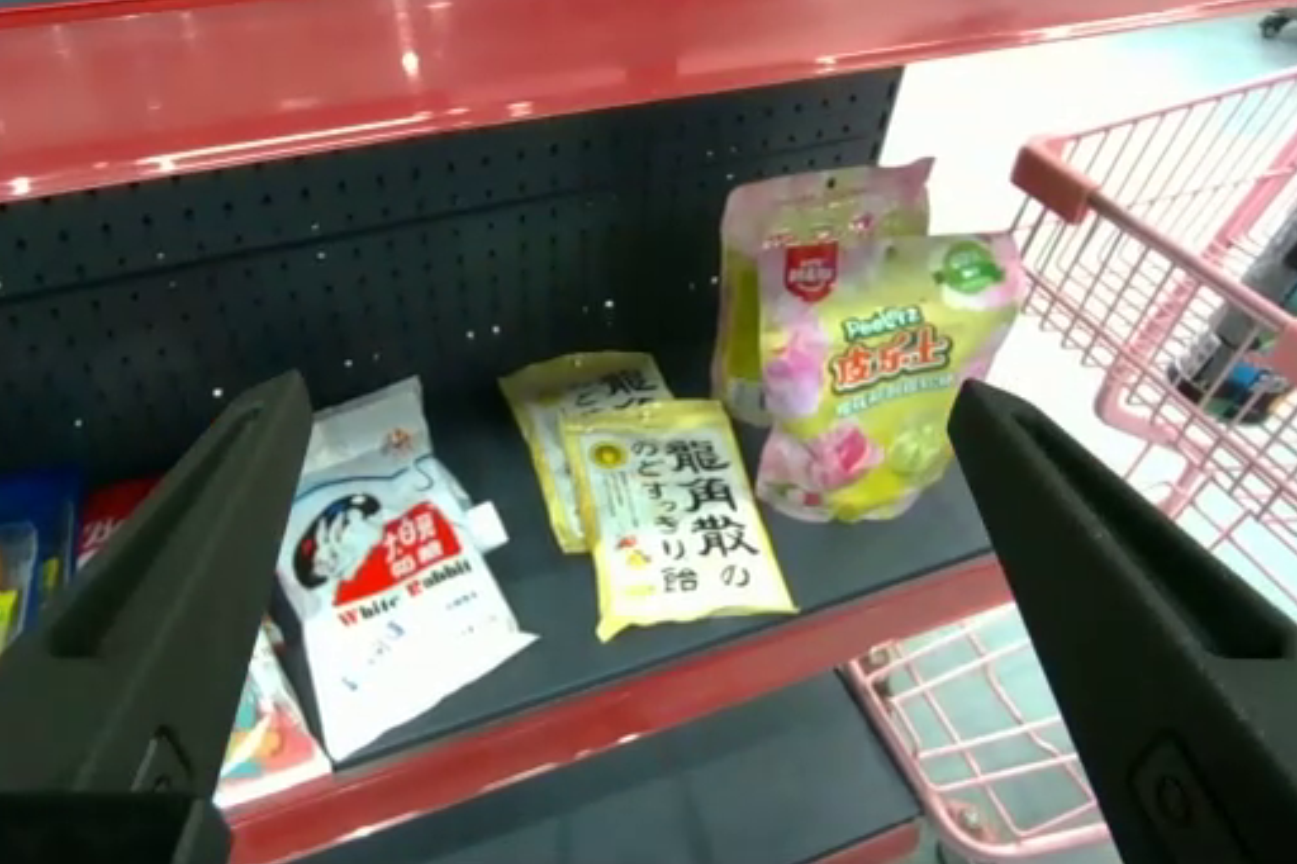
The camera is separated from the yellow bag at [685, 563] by 55 cm.
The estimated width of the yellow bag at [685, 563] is 12 cm.
